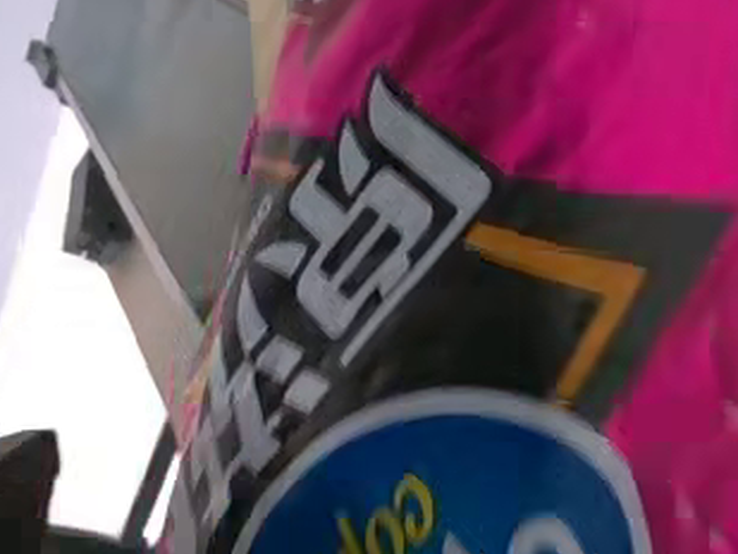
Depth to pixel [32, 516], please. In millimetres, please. I'd say 88 mm.
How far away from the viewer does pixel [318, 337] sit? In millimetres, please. I'd say 101 mm.
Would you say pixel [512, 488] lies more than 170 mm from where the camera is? nope
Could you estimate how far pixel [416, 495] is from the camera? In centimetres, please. 8.2 cm.
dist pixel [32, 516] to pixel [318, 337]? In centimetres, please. Just about 3.5 cm.
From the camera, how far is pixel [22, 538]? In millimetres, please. Estimated at 85 mm.
